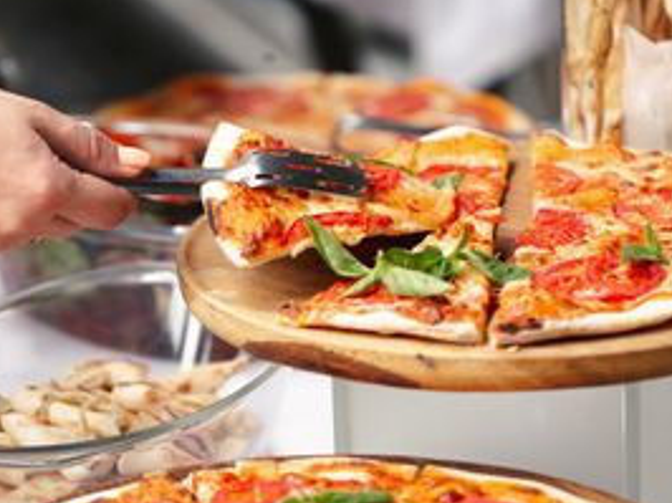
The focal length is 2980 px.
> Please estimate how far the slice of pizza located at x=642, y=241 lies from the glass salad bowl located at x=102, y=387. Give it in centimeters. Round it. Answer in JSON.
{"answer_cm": 29}
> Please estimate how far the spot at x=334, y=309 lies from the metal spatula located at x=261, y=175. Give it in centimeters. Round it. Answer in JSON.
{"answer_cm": 12}
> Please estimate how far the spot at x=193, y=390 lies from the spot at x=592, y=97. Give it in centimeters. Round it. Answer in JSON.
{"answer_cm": 34}
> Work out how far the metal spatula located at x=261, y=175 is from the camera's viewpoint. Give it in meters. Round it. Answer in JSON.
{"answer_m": 1.54}
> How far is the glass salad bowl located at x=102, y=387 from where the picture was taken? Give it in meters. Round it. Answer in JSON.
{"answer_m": 1.55}
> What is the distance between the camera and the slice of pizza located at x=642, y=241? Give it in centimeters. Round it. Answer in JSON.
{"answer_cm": 156}
